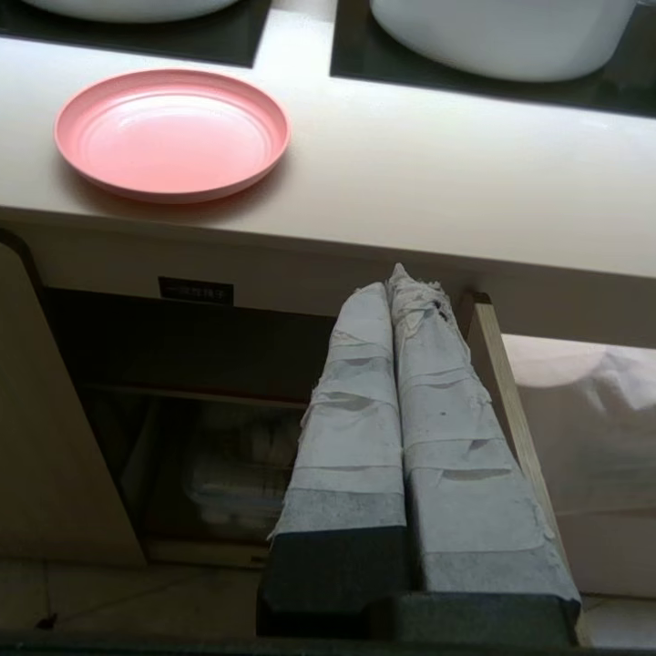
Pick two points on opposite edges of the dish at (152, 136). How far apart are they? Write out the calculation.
True size ~ 19.3 cm
Opposite edges: (53, 136), (290, 136)
Size in pixels = 290 - 53 = 237 px
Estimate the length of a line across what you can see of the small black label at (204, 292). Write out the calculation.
True size ~ 6.7 cm
Opposite edges: (159, 287), (233, 296)
Size in pixels = sqrt((233 - 159)**2 + (296 - 287)**2) = 75 px
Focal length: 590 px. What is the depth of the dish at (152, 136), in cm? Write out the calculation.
Distance from the camera = focal length * true size / size in pixels = 590 * 19.3 / 237 = 48.0 cm
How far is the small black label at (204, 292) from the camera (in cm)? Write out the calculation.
Distance from the camera = focal length * true size / size in pixels = 590 * 6.7 / 75 = 52.7 cm
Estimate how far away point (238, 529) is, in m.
1.06
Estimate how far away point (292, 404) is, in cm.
83.4
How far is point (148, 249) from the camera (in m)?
0.48
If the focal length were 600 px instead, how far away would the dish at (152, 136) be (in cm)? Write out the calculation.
Distance from the camera = focal length * true size / size in pixels = 600 * 19.3 / 237 = 48.9 cm
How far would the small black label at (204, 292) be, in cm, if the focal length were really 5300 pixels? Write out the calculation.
Distance from the camera = focal length * true size / size in pixels = 5300 * 6.7 / 75 = 473.5 cm
